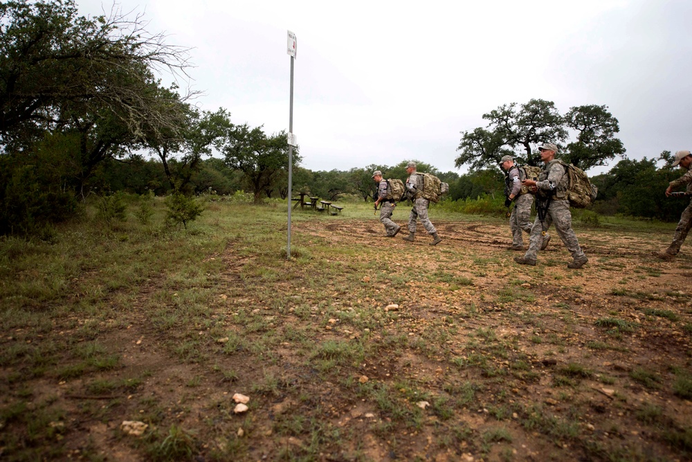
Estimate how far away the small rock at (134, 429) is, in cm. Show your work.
Edge pixels: (120, 425), (146, 430)
Actual span ~ 15.1 cm
Span in the image = sqrt((146 - 120)**2 + (430 - 425)**2) = 26 px
Focal length ~ 350 px
Distance = focal length * actual span / span in the image = 350 * 15.1 / 26 = 203.3 cm
